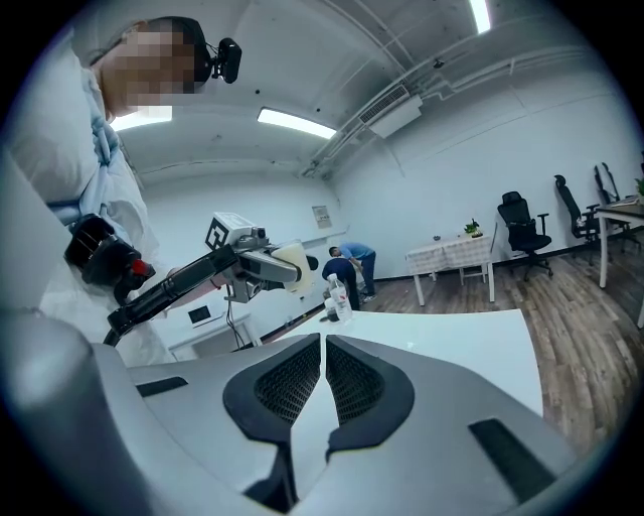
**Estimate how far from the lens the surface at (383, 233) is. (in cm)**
Maybe 317.7cm.

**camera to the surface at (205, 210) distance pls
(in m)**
I'd say 2.073m.

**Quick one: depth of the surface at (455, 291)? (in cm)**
Maybe 174.4cm.

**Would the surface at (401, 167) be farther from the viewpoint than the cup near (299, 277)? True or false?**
true

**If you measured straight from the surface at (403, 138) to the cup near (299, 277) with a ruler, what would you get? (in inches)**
Around 137.8in, point to point.

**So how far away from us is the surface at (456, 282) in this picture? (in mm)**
Looks like 1942mm.

